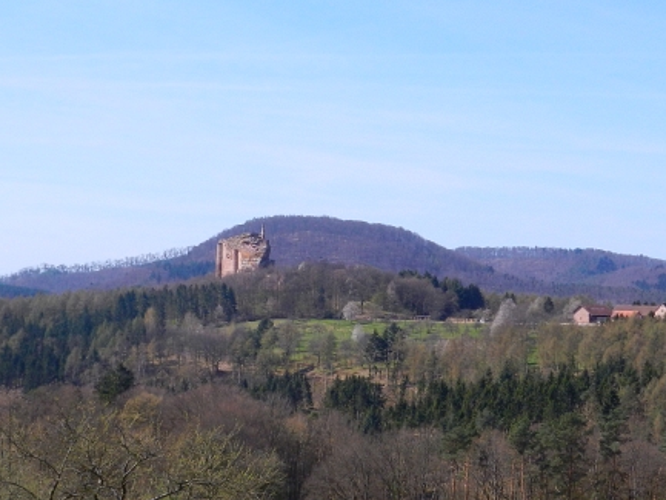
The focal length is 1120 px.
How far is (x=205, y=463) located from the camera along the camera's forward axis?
50.9 meters

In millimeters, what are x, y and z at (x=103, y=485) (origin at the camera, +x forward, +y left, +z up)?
(35311, 7265, -7468)

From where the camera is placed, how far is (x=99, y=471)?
120 feet

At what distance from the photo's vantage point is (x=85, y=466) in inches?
1405

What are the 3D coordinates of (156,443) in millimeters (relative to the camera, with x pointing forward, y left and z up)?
(50773, 8051, -8834)

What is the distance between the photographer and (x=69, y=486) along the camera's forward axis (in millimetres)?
43244

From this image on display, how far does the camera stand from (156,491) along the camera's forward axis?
50801 millimetres

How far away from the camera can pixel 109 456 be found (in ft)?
132

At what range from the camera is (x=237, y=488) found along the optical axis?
53405 millimetres

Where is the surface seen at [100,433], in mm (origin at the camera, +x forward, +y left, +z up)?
(45551, 9484, -7486)

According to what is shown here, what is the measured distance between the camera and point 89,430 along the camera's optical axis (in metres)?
42.4

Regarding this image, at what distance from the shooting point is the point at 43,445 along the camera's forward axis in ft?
175
